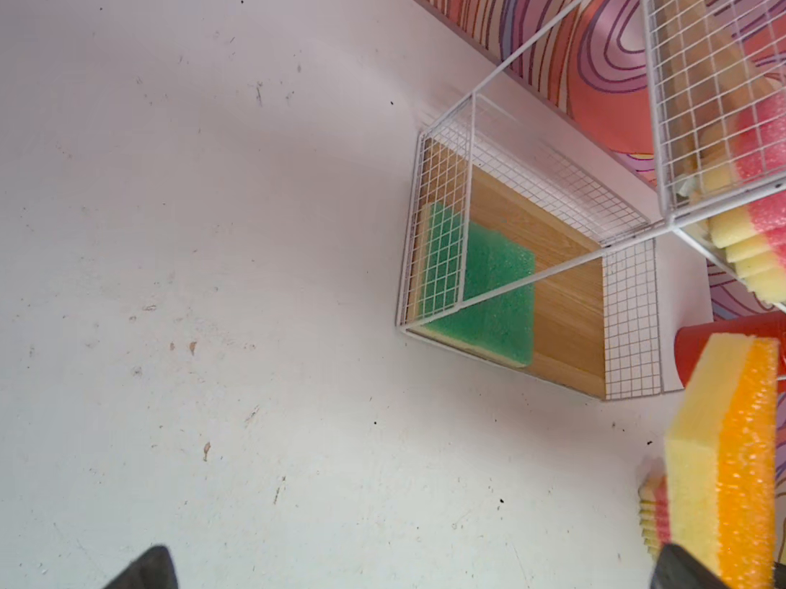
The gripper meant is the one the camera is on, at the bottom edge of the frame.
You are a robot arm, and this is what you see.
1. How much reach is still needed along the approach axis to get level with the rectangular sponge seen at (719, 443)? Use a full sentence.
The axial distance from the jaws to the rectangular sponge seen at (719, 443) is 5.0 centimeters.
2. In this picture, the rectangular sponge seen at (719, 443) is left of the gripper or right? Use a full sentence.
Aligning the TCP with the rectangular sponge seen at (719, 443) requires a shift to the right.
